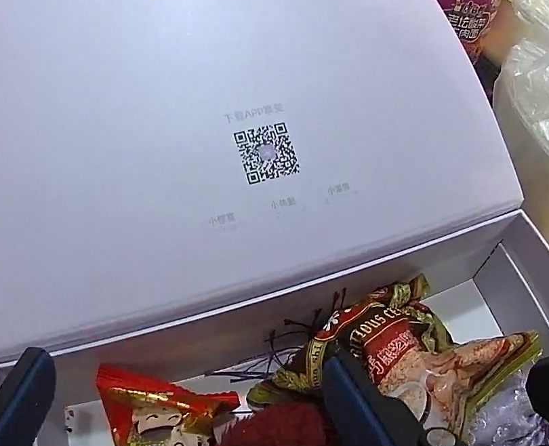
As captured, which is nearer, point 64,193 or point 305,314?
point 64,193

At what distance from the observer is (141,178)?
129 mm

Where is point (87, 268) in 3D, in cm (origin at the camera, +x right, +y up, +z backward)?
(-5.8, -1.4, -12.1)

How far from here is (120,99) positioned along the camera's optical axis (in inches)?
5.20

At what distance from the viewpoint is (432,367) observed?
0.114 meters

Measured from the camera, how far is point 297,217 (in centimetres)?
13.7

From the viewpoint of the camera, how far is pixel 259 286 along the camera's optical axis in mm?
131

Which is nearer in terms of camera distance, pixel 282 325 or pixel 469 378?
pixel 469 378

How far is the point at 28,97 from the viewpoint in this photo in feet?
0.412

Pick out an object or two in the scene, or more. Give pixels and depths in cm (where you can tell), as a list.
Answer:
- cereal packet [390, 352]: 12.0 cm
- white gift box [546, 272]

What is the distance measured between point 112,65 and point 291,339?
0.413ft

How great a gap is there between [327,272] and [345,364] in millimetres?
36

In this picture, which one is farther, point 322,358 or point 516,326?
point 516,326

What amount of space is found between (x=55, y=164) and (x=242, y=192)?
0.064m

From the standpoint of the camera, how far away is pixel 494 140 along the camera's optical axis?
0.162m

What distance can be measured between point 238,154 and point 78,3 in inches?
3.60

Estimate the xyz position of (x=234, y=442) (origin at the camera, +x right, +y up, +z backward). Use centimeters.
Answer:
(-1.0, -6.6, -11.2)

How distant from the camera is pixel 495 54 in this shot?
33.2cm
